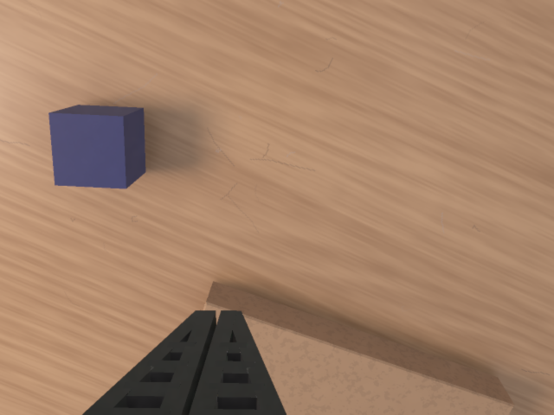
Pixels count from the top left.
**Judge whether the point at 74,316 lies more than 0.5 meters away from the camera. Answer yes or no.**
no

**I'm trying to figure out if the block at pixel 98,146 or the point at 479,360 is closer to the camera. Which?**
the block at pixel 98,146

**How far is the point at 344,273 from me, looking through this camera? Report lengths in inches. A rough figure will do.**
10 inches

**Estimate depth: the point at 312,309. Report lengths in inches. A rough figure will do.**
10 inches

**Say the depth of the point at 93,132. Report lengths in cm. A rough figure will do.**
21 centimeters

